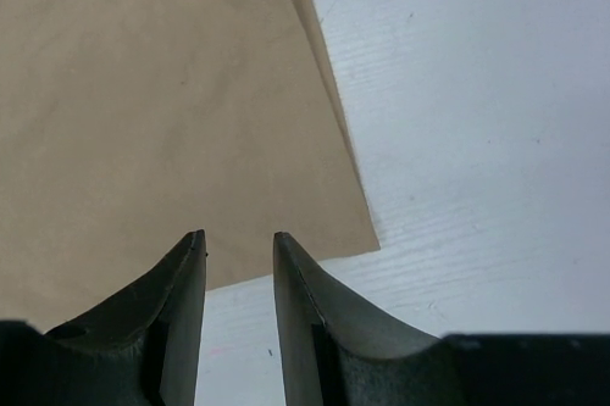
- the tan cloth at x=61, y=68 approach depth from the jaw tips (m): 0.15
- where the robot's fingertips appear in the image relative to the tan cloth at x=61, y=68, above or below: below
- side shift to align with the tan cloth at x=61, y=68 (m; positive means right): -0.11
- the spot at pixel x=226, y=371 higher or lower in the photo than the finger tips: lower
